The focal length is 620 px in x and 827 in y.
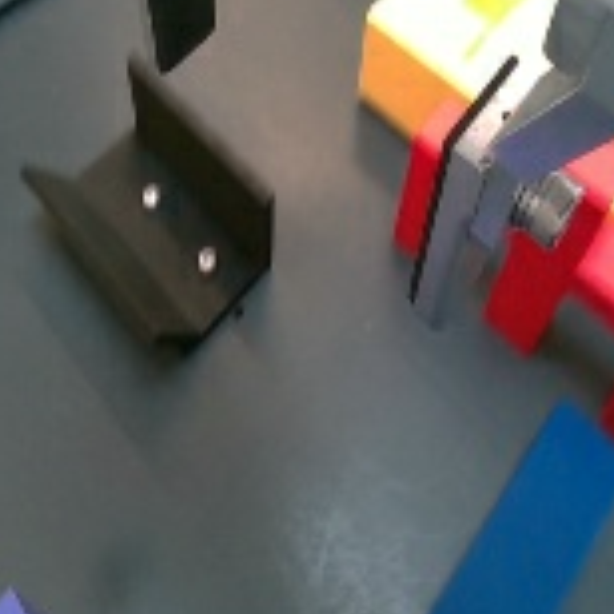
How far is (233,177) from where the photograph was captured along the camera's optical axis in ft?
1.096

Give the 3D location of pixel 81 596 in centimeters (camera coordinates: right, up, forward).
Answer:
(-10.5, -10.1, 28.5)

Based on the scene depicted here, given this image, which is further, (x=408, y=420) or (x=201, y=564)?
(x=408, y=420)

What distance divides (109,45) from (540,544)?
1.194 feet

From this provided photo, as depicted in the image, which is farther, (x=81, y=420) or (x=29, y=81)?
(x=29, y=81)

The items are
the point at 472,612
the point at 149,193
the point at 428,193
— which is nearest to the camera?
the point at 472,612

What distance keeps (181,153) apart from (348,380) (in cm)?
13.9

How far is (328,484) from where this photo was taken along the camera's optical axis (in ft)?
1.036

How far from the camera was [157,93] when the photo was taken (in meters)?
0.352

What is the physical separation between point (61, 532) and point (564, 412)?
0.798 ft

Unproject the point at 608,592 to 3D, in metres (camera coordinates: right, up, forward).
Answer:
(0.141, -0.100, 0.305)

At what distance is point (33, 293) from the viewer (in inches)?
13.75

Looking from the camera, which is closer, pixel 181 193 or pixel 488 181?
pixel 488 181

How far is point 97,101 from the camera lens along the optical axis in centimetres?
41.4

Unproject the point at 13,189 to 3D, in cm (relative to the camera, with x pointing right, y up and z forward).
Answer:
(-18.5, 5.6, 37.8)

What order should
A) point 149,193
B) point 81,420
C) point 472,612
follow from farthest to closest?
point 149,193
point 81,420
point 472,612

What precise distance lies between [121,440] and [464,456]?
0.579 feet

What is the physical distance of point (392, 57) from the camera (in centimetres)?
38.8

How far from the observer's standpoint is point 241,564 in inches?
11.68

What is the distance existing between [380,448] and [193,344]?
0.109 m

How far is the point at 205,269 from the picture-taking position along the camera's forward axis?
350 millimetres

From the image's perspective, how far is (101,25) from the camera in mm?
445

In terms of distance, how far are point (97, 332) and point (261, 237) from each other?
100 mm
